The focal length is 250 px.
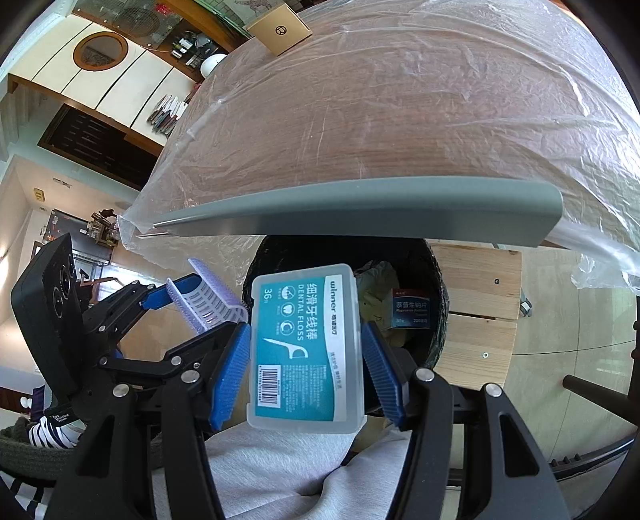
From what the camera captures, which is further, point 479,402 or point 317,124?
point 317,124

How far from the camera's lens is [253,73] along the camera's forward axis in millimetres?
256

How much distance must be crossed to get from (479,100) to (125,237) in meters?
0.442

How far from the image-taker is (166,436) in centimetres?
4.7

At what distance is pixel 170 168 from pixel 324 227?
0.987 ft

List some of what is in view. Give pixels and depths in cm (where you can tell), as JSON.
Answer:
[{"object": "pale wooden stool", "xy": [475, 312], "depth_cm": 33.2}, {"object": "clear plastic dental floss box", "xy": [305, 348]}, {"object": "small blue medicine box", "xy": [412, 310], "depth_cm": 25.3}]

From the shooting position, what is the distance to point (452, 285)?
0.366 metres

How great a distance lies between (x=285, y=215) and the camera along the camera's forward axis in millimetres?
114

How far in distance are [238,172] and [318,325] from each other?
0.147m

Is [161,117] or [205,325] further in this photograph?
[161,117]

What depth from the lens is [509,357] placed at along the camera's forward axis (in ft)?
0.918

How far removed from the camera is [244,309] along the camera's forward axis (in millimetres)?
172

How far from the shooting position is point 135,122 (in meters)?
1.284

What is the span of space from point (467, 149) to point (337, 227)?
7.3cm

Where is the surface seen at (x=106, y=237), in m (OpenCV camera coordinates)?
(-3.481, -0.561, 3.140)

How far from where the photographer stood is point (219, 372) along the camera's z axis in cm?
7.8

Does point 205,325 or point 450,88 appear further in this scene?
point 205,325

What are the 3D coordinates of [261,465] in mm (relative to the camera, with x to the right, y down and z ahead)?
(-56, 229, 218)
